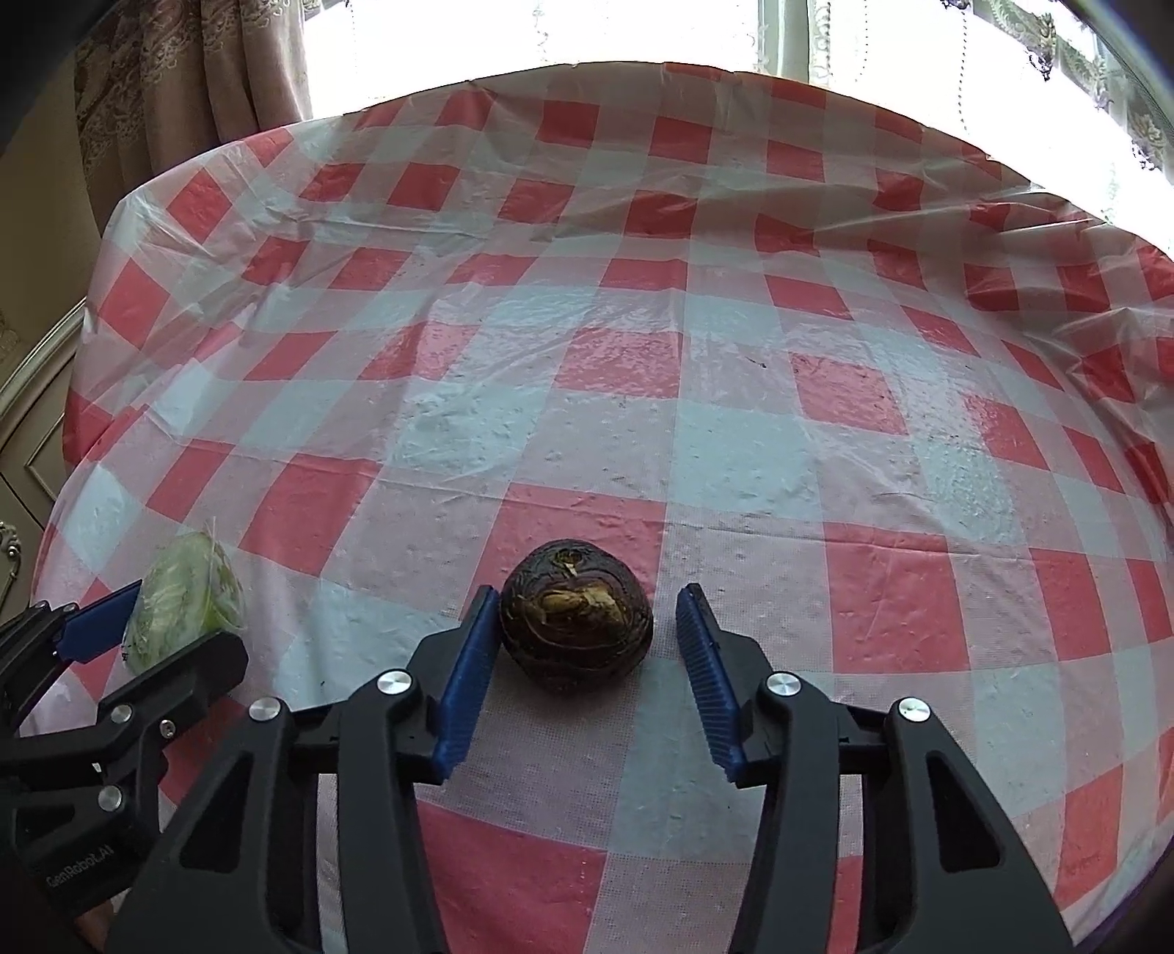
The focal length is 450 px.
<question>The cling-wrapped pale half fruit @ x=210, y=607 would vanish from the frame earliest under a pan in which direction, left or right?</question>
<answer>right</answer>
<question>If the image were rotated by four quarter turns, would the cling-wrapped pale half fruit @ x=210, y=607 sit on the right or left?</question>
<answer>left</answer>
